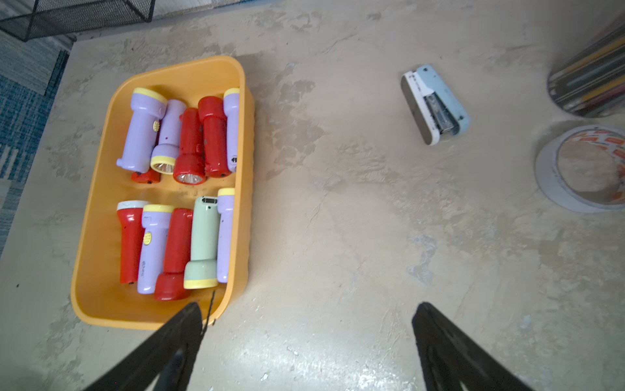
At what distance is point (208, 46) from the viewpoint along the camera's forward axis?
44.8 centimetres

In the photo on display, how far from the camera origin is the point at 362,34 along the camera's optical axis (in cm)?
37.3

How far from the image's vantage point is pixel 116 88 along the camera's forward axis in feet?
1.59

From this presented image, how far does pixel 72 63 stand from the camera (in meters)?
0.54

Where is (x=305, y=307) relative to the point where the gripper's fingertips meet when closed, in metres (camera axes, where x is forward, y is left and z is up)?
(0.203, 0.005, -0.093)

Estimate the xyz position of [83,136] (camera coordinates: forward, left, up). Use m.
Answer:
(0.475, 0.490, 0.116)

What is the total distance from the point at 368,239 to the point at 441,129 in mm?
166

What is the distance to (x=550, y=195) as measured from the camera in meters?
0.26

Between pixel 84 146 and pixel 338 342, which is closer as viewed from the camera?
pixel 338 342

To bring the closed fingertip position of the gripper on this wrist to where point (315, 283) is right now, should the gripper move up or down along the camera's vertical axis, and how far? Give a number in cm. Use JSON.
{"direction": "down", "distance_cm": 6.5}

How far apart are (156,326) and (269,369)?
14.9cm

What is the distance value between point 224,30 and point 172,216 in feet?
1.19

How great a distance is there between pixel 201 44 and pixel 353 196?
431 millimetres

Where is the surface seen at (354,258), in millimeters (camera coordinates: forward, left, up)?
(298, -62, -82)

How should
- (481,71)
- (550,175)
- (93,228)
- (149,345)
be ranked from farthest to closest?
(93,228) > (481,71) > (550,175) > (149,345)

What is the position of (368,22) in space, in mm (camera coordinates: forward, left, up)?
(375, -103, 272)

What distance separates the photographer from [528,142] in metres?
0.28

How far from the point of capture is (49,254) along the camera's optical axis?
0.42 metres

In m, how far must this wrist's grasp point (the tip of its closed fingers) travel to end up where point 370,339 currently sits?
0.23

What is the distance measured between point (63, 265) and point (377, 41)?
0.68m

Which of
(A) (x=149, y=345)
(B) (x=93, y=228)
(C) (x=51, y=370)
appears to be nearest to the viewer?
(A) (x=149, y=345)

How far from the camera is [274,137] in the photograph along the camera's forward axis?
0.37 m

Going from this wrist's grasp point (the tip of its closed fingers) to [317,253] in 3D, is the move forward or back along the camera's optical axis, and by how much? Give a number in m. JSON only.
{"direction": "forward", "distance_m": 0.216}

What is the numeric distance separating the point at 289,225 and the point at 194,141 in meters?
0.20

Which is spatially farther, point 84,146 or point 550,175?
point 84,146

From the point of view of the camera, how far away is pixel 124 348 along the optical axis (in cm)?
34.5

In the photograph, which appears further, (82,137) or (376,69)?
(82,137)
